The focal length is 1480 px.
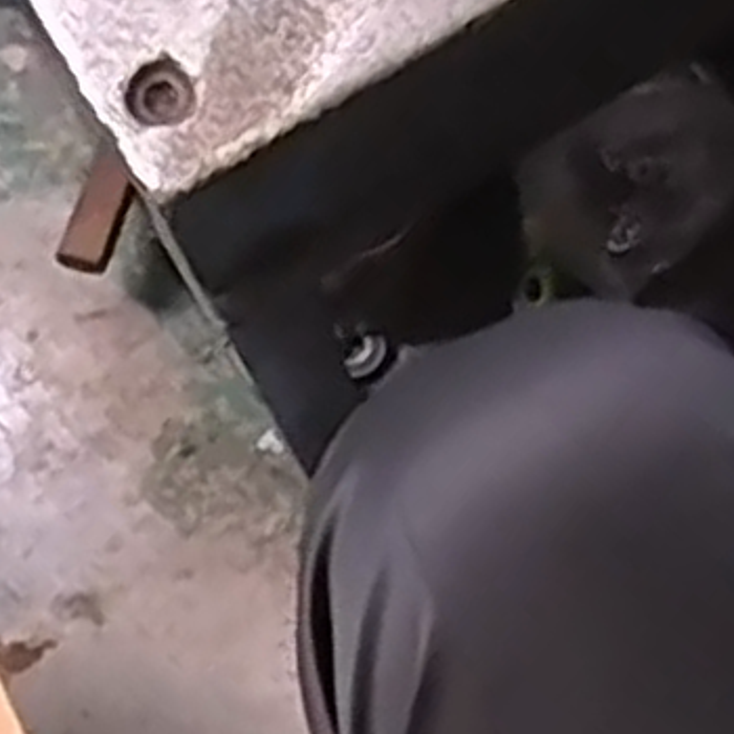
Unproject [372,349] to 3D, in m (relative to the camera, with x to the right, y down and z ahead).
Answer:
(0.003, -0.011, 0.859)

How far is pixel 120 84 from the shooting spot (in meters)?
0.44

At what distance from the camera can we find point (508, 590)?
0.36m

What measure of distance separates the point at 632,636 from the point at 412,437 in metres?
0.07

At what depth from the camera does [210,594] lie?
0.84 meters

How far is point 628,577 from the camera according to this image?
13.90 inches

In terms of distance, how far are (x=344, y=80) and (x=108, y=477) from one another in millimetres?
475

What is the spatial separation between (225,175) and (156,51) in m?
0.04

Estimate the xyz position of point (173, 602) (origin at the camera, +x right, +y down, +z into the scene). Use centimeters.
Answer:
(-10.7, 12.9, 84.1)

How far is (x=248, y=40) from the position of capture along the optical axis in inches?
17.50

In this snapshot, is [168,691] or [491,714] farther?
[168,691]

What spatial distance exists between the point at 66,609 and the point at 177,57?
1.558 feet

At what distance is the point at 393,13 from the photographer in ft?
1.45

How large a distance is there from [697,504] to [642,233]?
1.523 ft

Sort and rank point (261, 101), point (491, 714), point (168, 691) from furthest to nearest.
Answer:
point (168, 691) > point (261, 101) > point (491, 714)

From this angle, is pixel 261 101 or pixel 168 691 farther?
pixel 168 691

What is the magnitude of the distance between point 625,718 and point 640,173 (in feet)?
1.72

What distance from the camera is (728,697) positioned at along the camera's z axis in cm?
35.1

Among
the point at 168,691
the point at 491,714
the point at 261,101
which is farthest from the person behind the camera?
the point at 168,691

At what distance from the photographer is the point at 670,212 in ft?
2.62

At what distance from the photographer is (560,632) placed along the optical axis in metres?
0.35

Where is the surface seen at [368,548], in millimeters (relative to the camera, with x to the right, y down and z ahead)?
(0, 45, 381)
